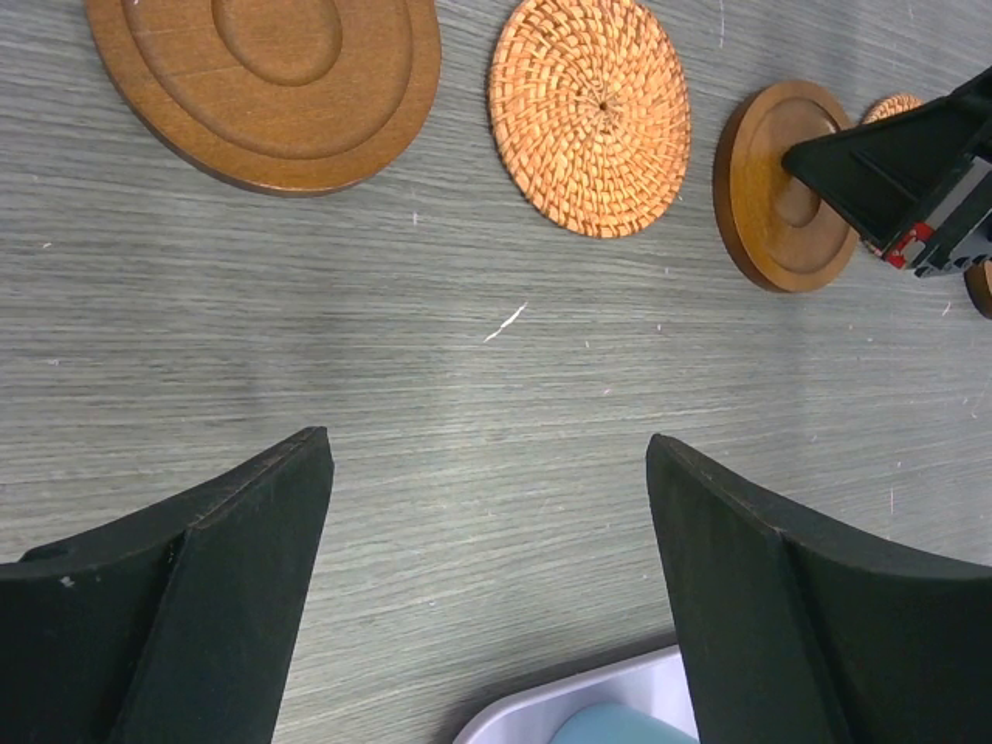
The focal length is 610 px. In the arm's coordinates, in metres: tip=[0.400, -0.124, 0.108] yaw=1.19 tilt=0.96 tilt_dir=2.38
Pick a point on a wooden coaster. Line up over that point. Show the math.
Wooden coaster: at (287, 96)
Where the gripper would land: (375, 415)
Gap right in the picture ≈ -0.035 m
Gap up in the picture ≈ 0.108 m
Picture right, in the arm's axes = (cos(yaw), sin(yaw)) = (cos(1.19), sin(1.19)) = (0.372, 0.928)
Picture up, in the arm's axes = (-sin(yaw), cos(yaw)) = (-0.928, 0.372)
Move = gap right × picture right + gap up × picture up = -0.035 × (0.372, 0.928) + 0.108 × (-0.928, 0.372) = (-0.113, 0.008) m
Target = tip + move = (0.400, -0.124) + (-0.113, 0.008) = (0.287, -0.116) m
Length of the move = √((-0.113)² + 0.008²) = 0.113 m
Lined up to begin with (within 0.02 m)? 0.113 ≥ 0.02, so no
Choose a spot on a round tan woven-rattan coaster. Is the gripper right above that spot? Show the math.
Round tan woven-rattan coaster: at (586, 81)
Where the gripper would land: (375, 415)
Gap right in the picture ≈ 0.085 m
Gap up in the picture ≈ 0.140 m
Picture right, in the arm's axes = (cos(yaw), sin(yaw)) = (cos(1.19), sin(1.19)) = (0.372, 0.928)
Picture up, in the arm's axes = (-sin(yaw), cos(yaw)) = (-0.928, 0.372)
Move = gap right × picture right + gap up × picture up = 0.085 × (0.372, 0.928) + 0.140 × (-0.928, 0.372) = (-0.098, 0.131) m
Target = tip + move = (0.400, -0.124) + (-0.098, 0.131) = (0.302, 0.007) m
Length of the move = √((-0.098)² + 0.131²) = 0.164 m
Lined up (within 0.02 m)? 0.164 ≥ 0.02, so no
